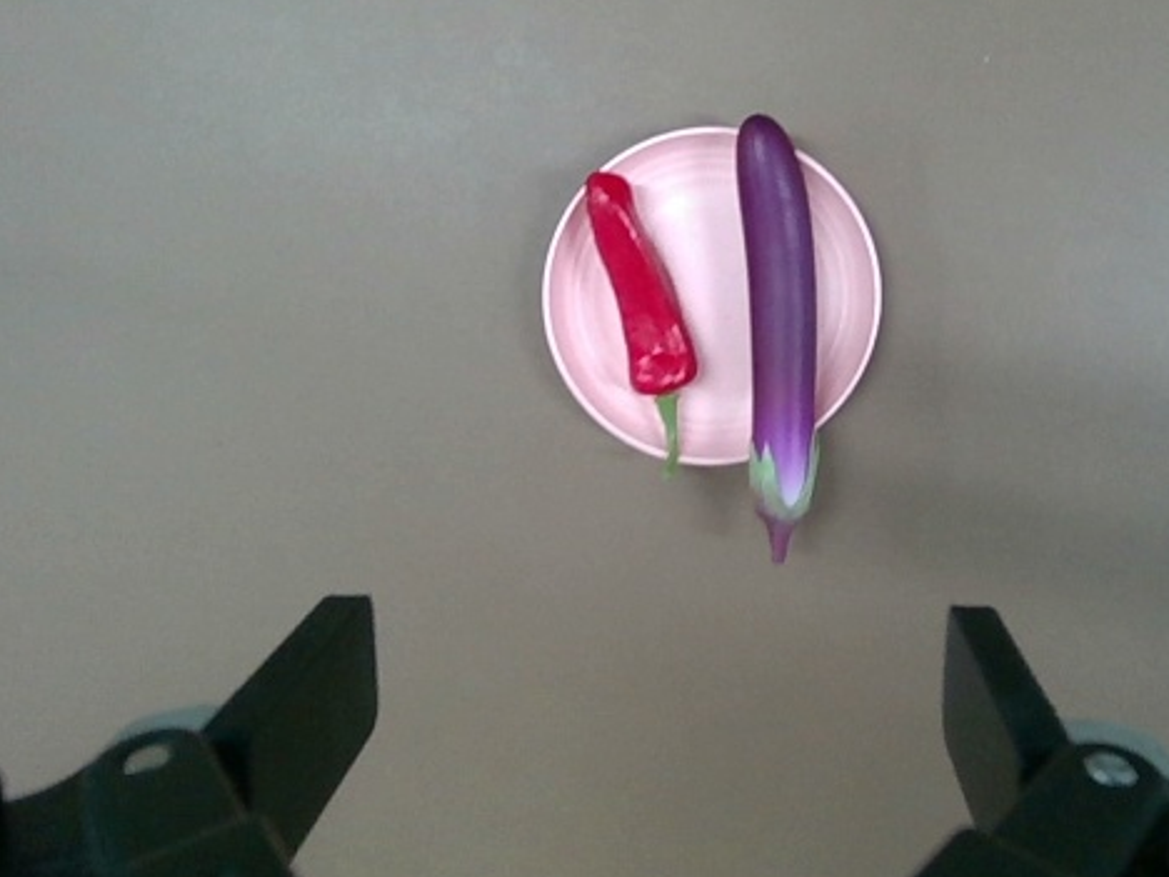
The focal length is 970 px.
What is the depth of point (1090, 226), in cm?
59.8
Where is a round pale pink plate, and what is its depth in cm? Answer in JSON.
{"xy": [683, 171], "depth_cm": 58.4}
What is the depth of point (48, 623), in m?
0.604
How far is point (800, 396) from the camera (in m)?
0.538
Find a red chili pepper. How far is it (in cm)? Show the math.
Position in the image: (660, 353)
Opposite edges: (613, 173), (679, 430)
Size in pixels = √((679 − 613)² + (430 − 173)²) = 265 px
Real size ≈ 15.5 cm
Depth = focal length × real size / size in pixels = 970 × 15.5 / 265 = 56.7 cm
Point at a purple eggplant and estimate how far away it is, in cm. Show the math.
Position in the image: (778, 233)
Opposite edges: (772, 120), (789, 534)
Size in pixels = √((789 − 772)² + (534 − 120)²) = 414 px
Real size ≈ 23.3 cm
Depth = focal length × real size / size in pixels = 970 × 23.3 / 414 = 54.6 cm
